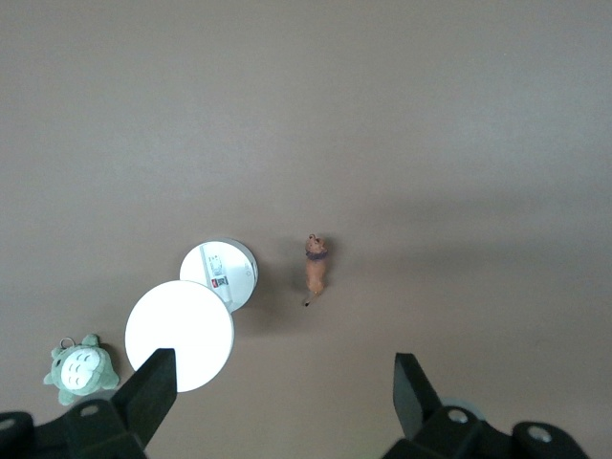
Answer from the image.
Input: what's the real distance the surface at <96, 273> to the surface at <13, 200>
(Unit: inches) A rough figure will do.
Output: 7
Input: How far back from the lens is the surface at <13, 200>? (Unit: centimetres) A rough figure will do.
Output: 60
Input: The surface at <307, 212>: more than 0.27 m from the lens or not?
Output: Yes.
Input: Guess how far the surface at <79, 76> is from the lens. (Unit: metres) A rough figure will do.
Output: 0.57
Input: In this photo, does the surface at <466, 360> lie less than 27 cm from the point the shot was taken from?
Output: No.
